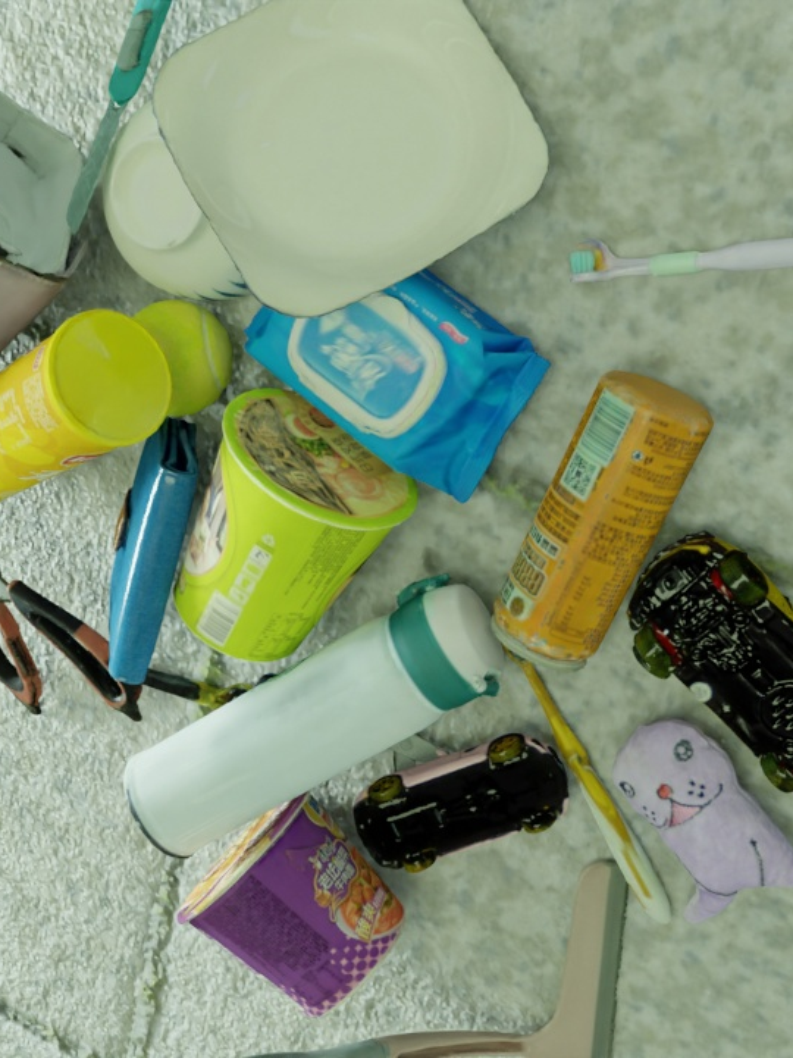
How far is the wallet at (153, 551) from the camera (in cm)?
77.9
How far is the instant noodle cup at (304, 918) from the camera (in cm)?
78.7
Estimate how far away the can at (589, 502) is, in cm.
67.2
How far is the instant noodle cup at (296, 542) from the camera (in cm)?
73.7
